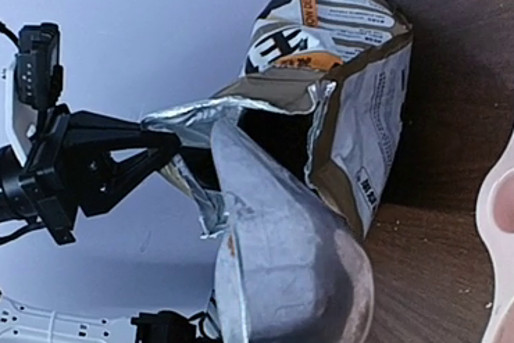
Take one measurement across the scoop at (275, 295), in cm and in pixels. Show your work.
True size ~ 3.6 cm
Edge pixels: (217, 297), (373, 293)
Size in the image = sqrt((373 - 217)**2 + (297 - 293)**2) = 156 px
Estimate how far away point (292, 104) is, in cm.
27.0
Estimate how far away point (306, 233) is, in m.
0.102
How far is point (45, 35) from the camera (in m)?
0.283
